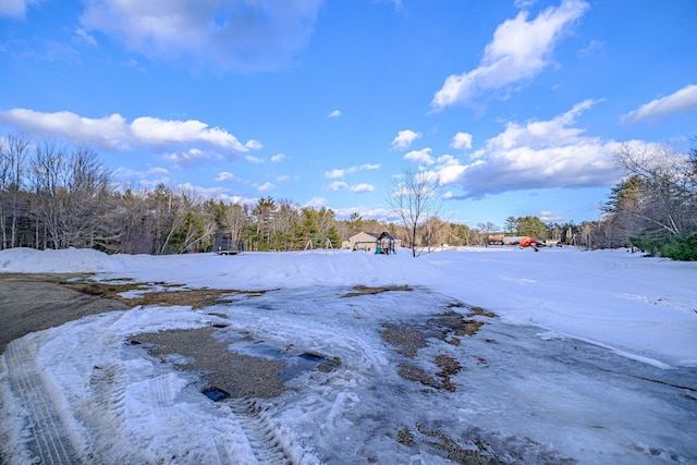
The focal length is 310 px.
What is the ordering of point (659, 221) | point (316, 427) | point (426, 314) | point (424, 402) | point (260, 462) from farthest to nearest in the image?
point (659, 221), point (426, 314), point (424, 402), point (316, 427), point (260, 462)

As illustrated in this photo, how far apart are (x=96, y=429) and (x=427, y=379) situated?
108 inches

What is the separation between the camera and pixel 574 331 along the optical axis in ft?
17.0

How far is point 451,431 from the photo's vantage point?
2.23 meters

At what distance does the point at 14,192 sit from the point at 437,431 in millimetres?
31636

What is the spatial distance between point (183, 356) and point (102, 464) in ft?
6.42

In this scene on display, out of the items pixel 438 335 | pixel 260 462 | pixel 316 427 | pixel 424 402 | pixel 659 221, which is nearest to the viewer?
pixel 260 462

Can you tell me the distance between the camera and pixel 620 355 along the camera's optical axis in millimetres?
4031

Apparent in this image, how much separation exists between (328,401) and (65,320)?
17.6ft

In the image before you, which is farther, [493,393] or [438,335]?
[438,335]

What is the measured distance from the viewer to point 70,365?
3330 millimetres

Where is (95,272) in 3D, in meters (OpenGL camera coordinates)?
(-11.59, -1.84, -14.37)

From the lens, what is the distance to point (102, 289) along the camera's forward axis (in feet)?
30.8

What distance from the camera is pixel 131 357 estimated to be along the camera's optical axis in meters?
3.60

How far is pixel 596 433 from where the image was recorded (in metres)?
2.23

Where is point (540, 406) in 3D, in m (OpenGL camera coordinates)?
(1.62, -1.47, -2.64)

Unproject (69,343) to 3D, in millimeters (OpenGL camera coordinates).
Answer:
(-3623, -1441, -4070)

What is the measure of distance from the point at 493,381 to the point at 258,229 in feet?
170

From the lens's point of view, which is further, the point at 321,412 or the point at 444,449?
the point at 321,412

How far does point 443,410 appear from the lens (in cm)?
255

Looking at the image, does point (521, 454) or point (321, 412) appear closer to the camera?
point (521, 454)

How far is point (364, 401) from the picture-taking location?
2.68 metres

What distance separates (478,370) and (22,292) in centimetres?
1097
